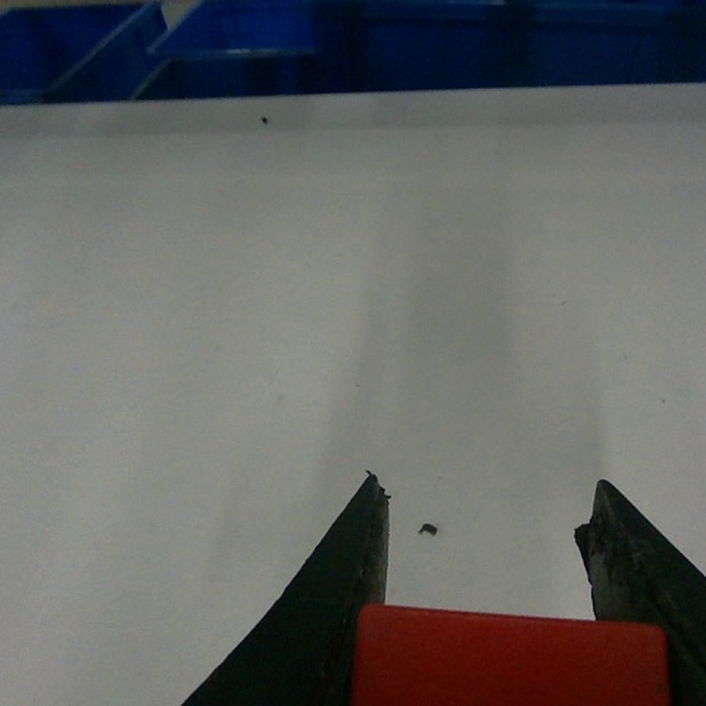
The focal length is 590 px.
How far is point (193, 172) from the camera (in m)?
0.347
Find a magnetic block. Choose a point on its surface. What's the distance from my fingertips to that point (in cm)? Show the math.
Where the fingertips would meet: at (485, 499), depth: about 10.1 cm
Magnetic block: at (509, 656), depth: about 6.2 cm
Ahead = object depth - fingertip depth = 6.2 - 10.1 = -3.9 cm
Right of the fingertips: about -0.1 cm
Down from the fingertips: about 0.8 cm
Distance = sqrt(ahead^2 + right^2 + down^2) = sqrt((-3.9)^2 + (-0.1)^2 + 0.8^2) = 4.0 cm
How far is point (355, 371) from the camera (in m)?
0.261
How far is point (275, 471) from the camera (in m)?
0.238
